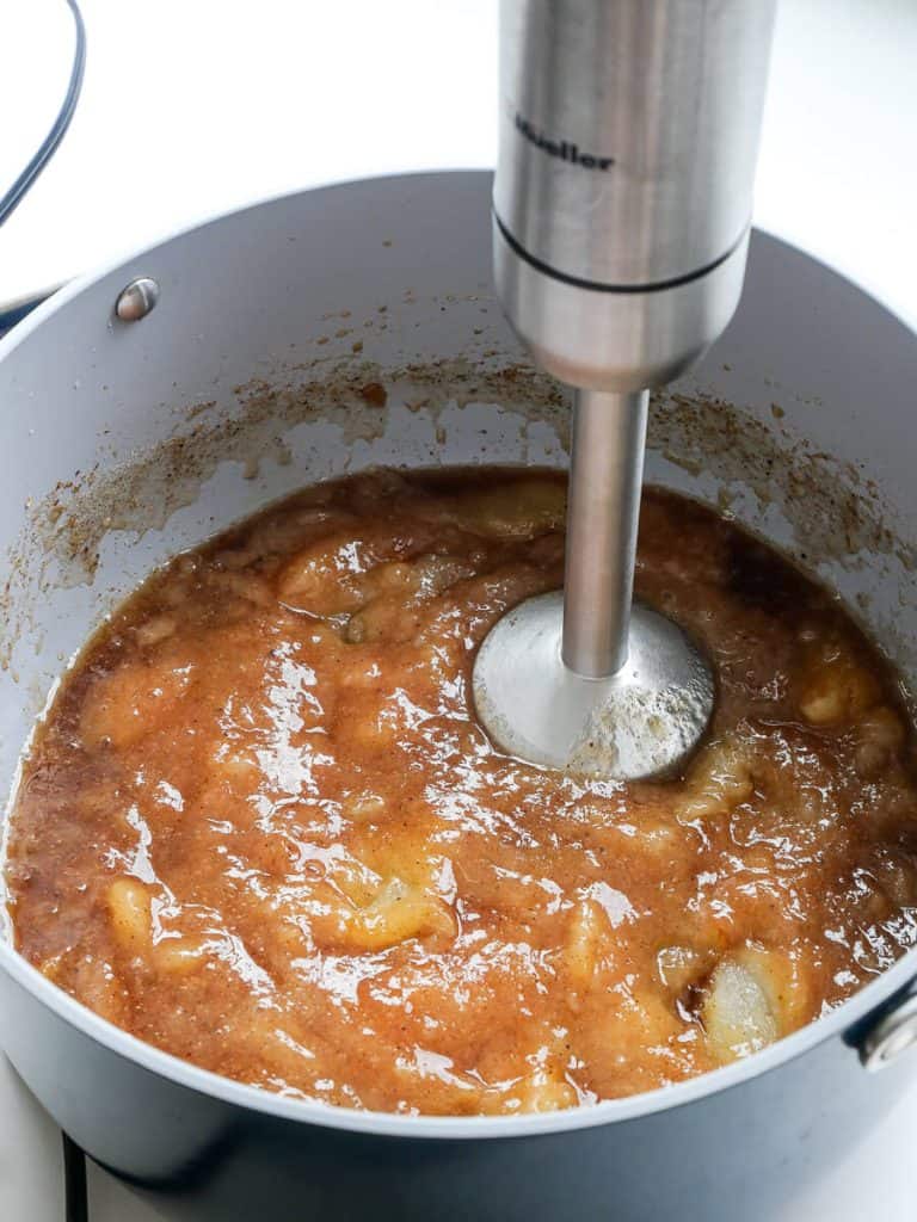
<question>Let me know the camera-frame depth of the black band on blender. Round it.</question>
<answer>65 centimeters.</answer>
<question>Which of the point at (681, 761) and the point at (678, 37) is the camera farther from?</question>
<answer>The point at (681, 761).</answer>
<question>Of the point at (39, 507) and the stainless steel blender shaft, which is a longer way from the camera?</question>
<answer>The point at (39, 507).</answer>
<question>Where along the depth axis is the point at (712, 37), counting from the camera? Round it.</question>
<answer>61 centimeters.</answer>
